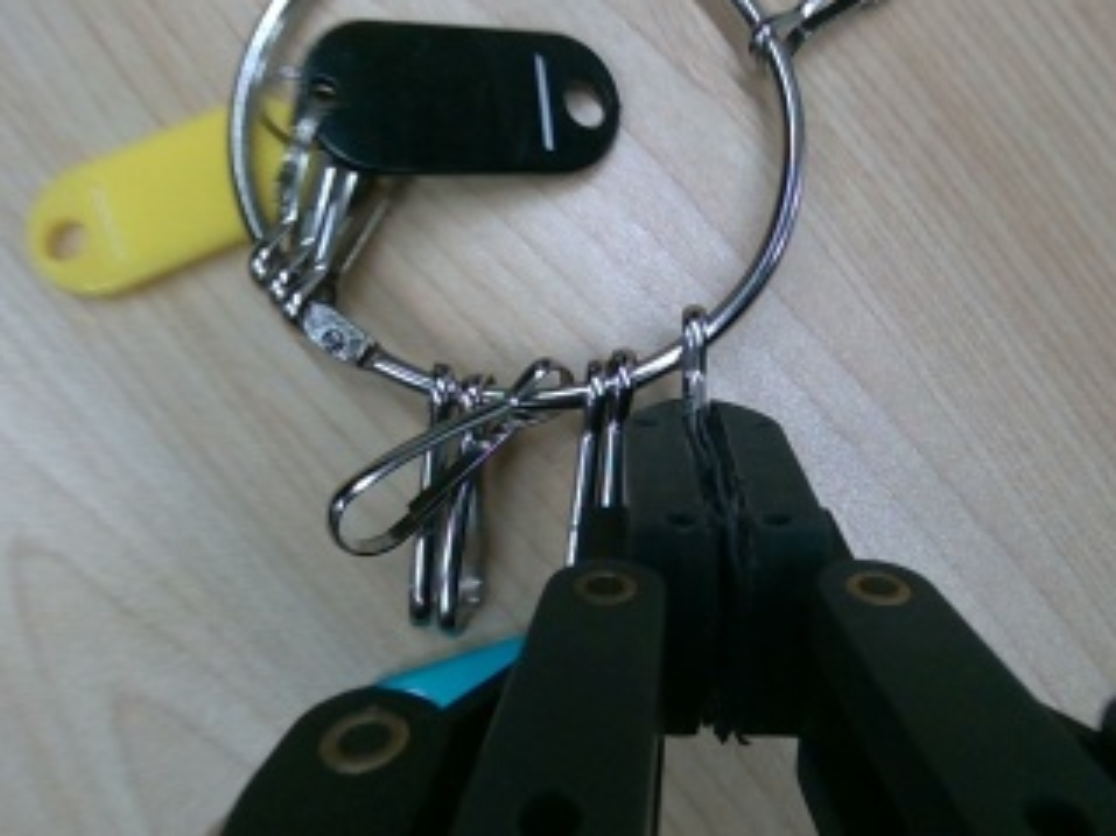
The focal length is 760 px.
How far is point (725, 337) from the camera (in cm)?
12.4
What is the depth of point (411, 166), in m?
0.12
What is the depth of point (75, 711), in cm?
11.8
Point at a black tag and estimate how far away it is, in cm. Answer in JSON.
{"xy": [446, 96], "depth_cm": 11.5}
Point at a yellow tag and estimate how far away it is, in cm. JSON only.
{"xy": [131, 215], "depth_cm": 11.7}
